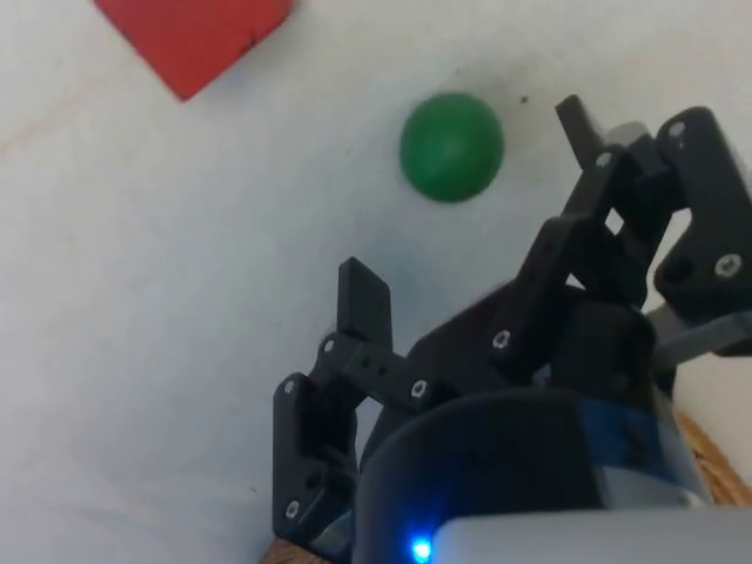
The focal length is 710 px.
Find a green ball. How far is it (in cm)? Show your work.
Position in the image: (450, 146)
Edge pixels: (451, 92), (451, 202)
Size in the image = 202 - 92 = 110 px
Real size: about 4.3 cm
Distance from the camera = focal length * real size / size in the image = 710 * 4.3 / 110 = 27.8 cm
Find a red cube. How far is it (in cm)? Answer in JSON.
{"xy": [194, 35], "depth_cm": 24.4}
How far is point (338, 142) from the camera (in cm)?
31.9
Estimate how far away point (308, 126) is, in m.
0.315
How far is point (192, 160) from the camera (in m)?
0.325
